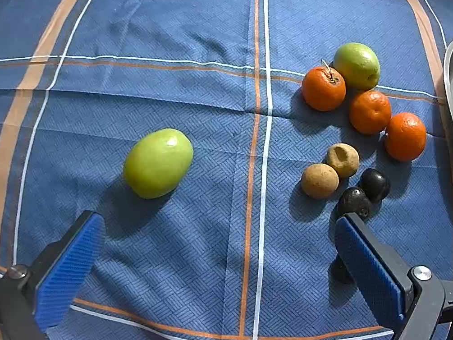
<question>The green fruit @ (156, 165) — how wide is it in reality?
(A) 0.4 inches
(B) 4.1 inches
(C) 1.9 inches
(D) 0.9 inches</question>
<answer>(C) 1.9 inches</answer>
